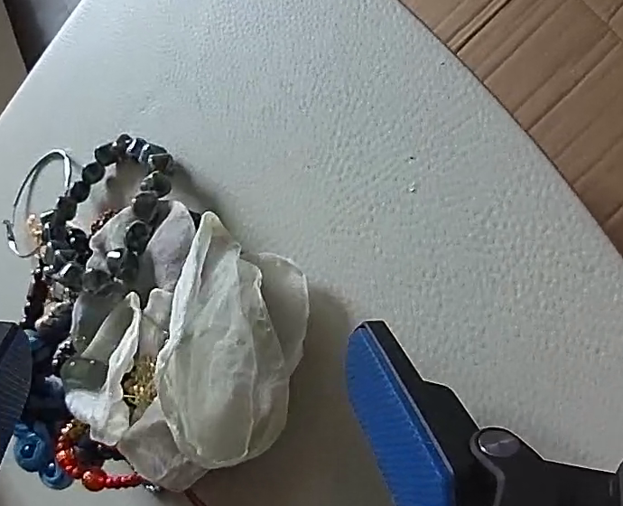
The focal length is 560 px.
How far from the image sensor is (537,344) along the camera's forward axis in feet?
0.404

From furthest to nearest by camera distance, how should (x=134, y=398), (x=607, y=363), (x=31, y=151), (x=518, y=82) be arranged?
(x=518, y=82)
(x=31, y=151)
(x=134, y=398)
(x=607, y=363)

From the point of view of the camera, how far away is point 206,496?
0.168 m

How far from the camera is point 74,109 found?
0.719 ft

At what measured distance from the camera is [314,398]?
0.503 feet

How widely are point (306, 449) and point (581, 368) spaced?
7.8cm

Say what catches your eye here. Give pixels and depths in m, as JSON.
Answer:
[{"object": "crumpled white pouch", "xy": [220, 344], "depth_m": 0.127}]

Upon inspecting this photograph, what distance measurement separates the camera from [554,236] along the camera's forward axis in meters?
0.122

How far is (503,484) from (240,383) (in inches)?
2.71

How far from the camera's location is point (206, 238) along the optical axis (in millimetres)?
141

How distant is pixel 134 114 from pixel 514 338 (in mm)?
155

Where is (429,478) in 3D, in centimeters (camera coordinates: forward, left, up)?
(8.2, -2.0, -3.5)

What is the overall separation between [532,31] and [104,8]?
1.582ft

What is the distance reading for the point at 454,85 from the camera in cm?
13.7

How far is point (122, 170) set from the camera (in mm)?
198

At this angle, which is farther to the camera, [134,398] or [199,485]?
[199,485]

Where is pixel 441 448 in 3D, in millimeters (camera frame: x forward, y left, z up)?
(84, -22, -31)

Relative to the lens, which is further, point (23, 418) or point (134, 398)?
point (23, 418)
